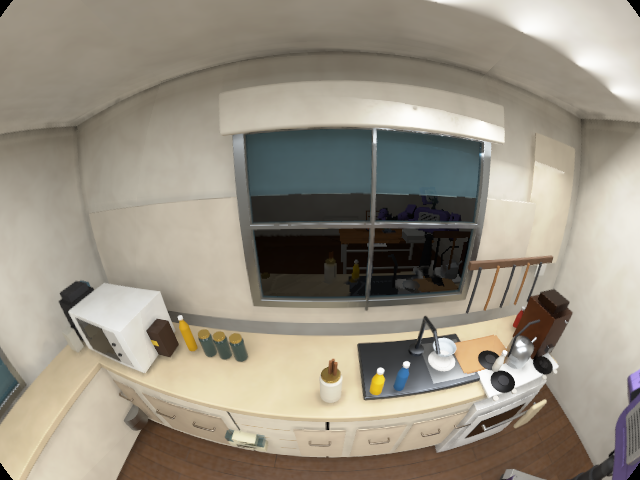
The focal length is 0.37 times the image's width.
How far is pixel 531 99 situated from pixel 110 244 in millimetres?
3729

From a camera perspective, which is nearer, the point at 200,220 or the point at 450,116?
the point at 450,116

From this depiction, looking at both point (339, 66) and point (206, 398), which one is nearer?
point (206, 398)

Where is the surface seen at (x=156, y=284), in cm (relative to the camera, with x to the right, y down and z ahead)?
(-136.9, 37.3, 161.4)

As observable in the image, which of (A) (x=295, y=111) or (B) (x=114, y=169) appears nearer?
(A) (x=295, y=111)

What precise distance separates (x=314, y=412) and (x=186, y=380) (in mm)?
781

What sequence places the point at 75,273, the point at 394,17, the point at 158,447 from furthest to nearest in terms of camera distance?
the point at 75,273, the point at 158,447, the point at 394,17

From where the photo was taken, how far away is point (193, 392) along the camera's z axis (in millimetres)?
1003

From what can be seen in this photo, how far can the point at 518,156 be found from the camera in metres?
1.24

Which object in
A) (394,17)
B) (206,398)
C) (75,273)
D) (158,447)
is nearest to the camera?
(394,17)

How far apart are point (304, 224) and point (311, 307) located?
0.59m

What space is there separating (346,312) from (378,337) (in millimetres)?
291

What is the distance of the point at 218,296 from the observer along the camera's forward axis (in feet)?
5.28

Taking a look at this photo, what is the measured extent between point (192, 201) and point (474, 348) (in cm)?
209.4

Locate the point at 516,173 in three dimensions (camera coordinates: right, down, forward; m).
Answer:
(1.483, -0.502, 1.287)

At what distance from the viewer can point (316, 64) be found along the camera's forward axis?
1.14 metres

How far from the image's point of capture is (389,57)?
1.10 m

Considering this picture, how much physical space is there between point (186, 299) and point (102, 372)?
98.8 cm

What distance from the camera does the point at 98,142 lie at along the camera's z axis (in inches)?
50.56

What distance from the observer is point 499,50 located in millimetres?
691

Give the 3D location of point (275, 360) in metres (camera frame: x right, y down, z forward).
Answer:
(-0.275, 0.744, 1.303)

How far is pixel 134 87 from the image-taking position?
41.25 inches

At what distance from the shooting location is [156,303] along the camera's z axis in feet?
4.22
